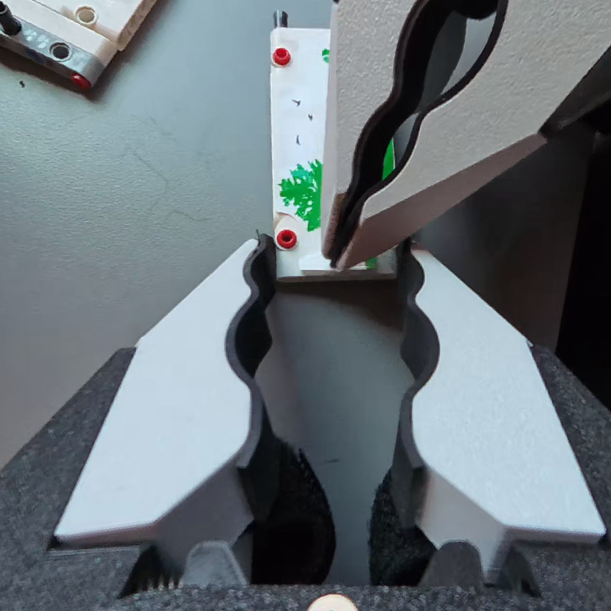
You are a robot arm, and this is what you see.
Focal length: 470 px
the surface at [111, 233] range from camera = 15 cm.
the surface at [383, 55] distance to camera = 11 cm.
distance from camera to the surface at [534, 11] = 9 cm.
